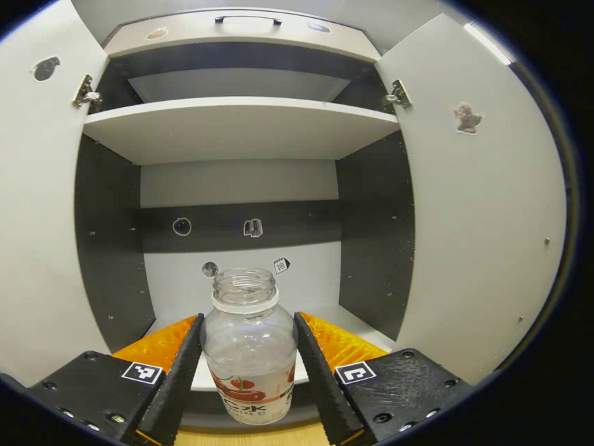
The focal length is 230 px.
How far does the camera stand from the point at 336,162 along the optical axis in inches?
21.20

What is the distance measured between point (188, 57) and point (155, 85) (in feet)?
0.380

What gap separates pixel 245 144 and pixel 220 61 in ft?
0.613

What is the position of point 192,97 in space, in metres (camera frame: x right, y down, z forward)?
(-0.216, -0.320, 0.376)

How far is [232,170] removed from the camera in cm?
45.2

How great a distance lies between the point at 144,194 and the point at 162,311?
31.2 cm

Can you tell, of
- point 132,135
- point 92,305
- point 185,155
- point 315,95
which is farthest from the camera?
point 315,95

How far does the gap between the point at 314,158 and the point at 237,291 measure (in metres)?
0.458

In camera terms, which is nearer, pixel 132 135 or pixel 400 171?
pixel 132 135

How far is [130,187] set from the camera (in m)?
0.335

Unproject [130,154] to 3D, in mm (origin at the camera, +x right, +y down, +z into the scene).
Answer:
(-300, -146, 302)

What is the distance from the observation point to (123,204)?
308mm

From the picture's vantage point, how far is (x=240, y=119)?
262 mm

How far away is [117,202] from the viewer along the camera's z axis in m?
0.280

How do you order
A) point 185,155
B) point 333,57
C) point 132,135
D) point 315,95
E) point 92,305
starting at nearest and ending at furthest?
1. point 92,305
2. point 132,135
3. point 333,57
4. point 185,155
5. point 315,95

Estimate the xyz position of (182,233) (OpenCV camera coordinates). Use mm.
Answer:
(-236, 26, 414)

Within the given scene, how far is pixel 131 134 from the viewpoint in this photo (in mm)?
228

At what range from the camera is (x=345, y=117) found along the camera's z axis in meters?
0.283

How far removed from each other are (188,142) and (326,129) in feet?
0.761

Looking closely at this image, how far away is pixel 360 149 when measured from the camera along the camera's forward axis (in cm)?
43.4

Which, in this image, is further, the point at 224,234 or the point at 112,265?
the point at 224,234

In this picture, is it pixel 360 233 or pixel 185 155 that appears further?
pixel 360 233

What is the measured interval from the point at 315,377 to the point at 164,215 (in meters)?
0.441
